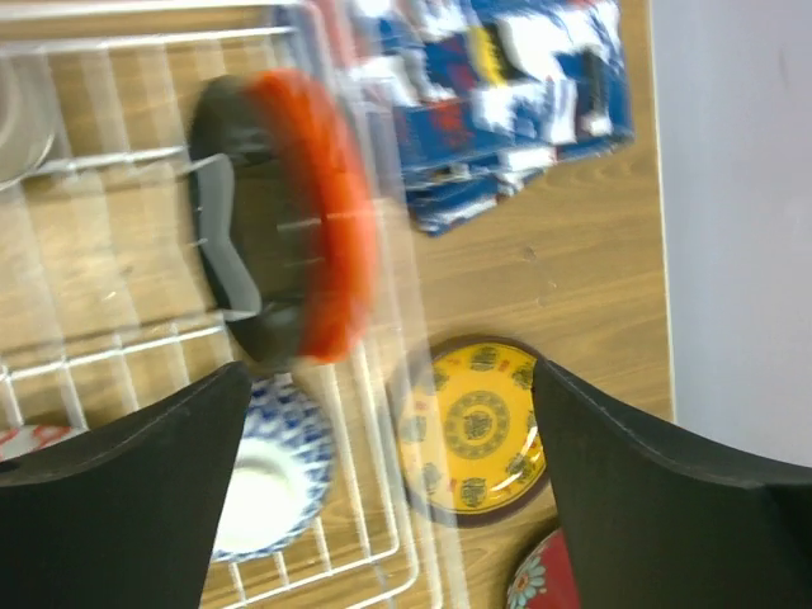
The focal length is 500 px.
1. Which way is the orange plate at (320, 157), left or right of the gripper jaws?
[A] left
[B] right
A
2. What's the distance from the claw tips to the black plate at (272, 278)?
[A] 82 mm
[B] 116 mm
B
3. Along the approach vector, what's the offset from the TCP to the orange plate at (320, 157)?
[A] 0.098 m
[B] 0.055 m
A
